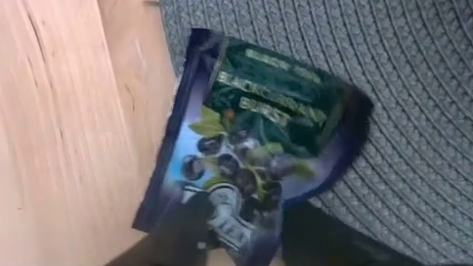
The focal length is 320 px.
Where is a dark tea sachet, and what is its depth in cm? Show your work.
Location: (268, 125)
Edge pixels: (214, 246), (289, 57)
Apparent span = √((289 - 214)² + (246 - 57)²) = 203 px
Actual span ≈ 6.2 cm
Distance from the camera = focal length × actual span / apparent span = 320 × 6.2 / 203 = 9.8 cm
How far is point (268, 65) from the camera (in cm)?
9.5
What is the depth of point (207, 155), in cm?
9.7
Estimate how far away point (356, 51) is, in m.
0.11
